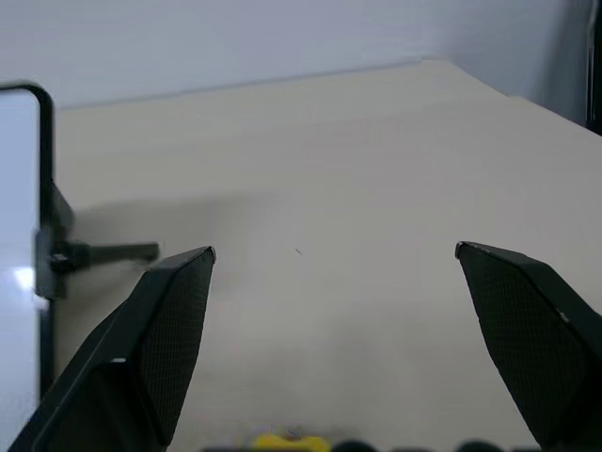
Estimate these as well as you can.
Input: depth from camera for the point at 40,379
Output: Roughly 15.5 cm
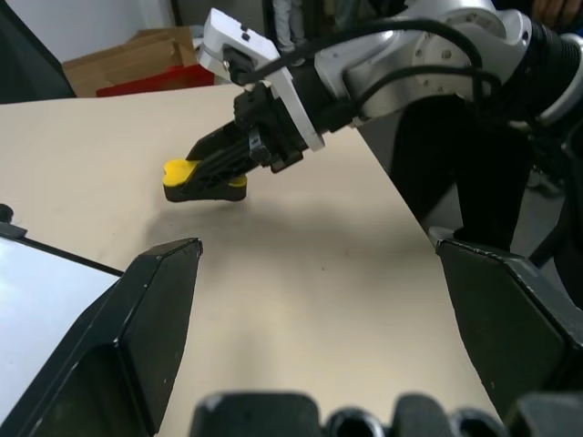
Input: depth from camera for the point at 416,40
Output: Roughly 21.0 cm
